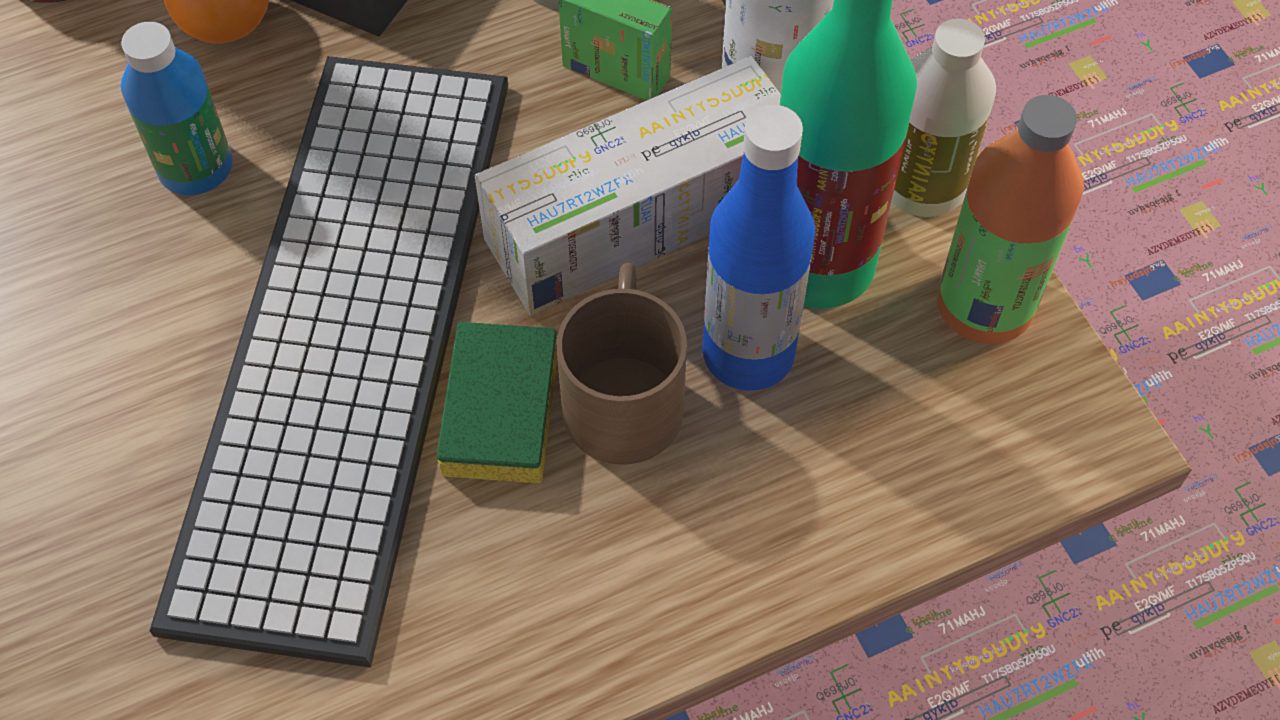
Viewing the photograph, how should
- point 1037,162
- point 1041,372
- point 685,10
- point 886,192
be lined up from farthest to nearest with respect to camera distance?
point 685,10 → point 1041,372 → point 886,192 → point 1037,162

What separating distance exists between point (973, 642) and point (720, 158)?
0.906 meters

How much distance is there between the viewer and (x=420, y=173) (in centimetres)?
111.0

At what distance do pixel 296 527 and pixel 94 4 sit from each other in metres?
0.469

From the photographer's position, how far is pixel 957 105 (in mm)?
1019

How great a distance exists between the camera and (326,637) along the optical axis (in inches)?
37.39

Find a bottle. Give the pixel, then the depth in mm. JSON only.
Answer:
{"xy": [945, 121], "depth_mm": 1024}

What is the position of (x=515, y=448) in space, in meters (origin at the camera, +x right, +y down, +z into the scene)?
(-0.075, 0.053, 0.995)

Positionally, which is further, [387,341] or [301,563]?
[387,341]

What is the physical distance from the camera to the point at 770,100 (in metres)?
1.068

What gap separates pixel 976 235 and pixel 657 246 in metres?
0.215

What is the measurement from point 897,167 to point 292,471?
407 millimetres

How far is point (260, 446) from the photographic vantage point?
100.8cm

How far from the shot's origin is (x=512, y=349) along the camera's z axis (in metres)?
1.030

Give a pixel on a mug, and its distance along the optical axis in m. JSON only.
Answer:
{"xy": [622, 362], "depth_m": 1.052}

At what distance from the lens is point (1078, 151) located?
6.913 feet

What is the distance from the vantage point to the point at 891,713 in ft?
5.708

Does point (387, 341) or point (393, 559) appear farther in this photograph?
point (387, 341)

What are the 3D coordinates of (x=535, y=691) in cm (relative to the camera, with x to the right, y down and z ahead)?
(-6.0, 19.1, 94.8)
